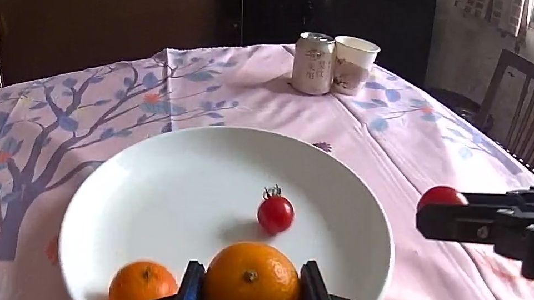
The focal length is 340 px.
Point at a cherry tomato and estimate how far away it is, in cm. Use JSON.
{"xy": [274, 213], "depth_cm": 27.0}
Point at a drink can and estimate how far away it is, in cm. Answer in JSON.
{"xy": [313, 64], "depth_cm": 48.8}
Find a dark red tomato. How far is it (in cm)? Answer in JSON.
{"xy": [443, 196], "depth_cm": 15.4}
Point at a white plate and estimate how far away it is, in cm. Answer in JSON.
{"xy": [168, 176], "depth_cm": 31.9}
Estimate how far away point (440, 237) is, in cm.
14.8
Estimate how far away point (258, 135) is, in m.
0.351
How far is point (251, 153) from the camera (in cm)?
34.8
